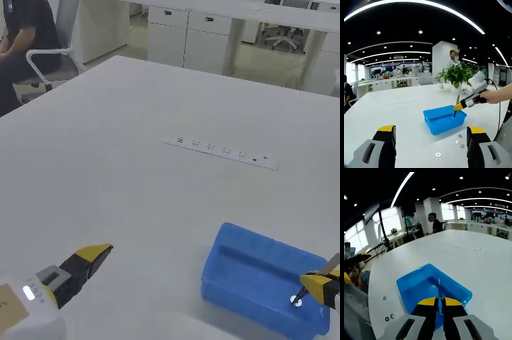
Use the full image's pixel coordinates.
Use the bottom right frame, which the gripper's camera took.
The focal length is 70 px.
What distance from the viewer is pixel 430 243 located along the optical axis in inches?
24.35

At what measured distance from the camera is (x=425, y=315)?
54 mm

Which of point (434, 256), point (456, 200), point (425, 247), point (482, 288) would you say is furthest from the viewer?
point (456, 200)

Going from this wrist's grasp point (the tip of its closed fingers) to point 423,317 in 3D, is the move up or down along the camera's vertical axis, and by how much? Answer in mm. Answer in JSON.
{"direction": "up", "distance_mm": 17}

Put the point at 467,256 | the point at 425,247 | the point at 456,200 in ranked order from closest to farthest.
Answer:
the point at 467,256 < the point at 425,247 < the point at 456,200

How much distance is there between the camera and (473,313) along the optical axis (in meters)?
0.107

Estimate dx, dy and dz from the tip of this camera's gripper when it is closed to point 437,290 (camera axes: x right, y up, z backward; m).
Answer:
(0.003, -0.028, -0.078)

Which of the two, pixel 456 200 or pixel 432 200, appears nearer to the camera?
pixel 432 200

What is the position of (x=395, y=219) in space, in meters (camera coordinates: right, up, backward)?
(-1.909, 2.061, -3.581)

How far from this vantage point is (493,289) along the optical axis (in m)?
0.134

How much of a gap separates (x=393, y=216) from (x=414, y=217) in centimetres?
202.7

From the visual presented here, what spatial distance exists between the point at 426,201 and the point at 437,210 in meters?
0.795

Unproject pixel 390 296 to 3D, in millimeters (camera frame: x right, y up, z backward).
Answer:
(-138, -134, -208)

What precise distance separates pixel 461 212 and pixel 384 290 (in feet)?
23.512

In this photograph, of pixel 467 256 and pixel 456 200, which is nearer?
pixel 467 256

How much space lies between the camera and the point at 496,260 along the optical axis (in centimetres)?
23.9

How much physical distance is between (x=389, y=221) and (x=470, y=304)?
448.8 centimetres

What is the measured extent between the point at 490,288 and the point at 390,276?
0.398 m

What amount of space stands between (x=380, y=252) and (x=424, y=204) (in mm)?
3518

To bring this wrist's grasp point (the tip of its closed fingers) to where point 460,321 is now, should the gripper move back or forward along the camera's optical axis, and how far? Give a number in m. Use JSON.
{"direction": "back", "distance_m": 0.081}

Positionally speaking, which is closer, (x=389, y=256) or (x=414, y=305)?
(x=414, y=305)

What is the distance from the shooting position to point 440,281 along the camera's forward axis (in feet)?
0.677

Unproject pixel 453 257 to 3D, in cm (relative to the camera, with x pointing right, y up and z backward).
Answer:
(12.3, -0.9, -34.0)

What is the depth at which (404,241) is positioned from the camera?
2715mm

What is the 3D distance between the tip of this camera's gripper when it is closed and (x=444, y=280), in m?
0.066

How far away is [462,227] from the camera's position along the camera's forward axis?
3223 millimetres

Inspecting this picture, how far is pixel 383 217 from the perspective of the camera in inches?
123.17
